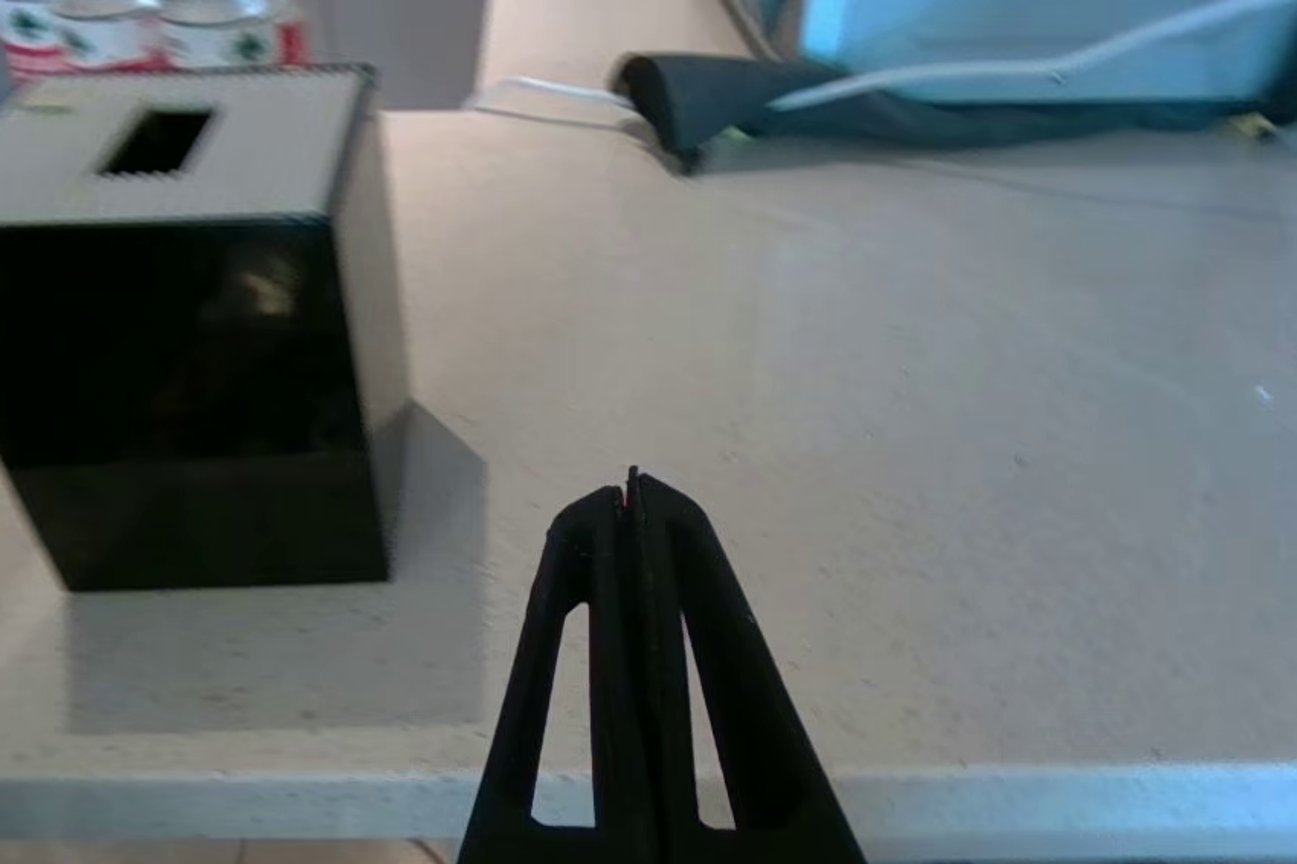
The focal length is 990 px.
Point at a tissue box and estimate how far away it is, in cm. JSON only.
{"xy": [147, 241], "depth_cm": 27.8}
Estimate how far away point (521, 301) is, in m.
0.524
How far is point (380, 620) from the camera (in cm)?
36.5
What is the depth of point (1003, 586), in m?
0.372
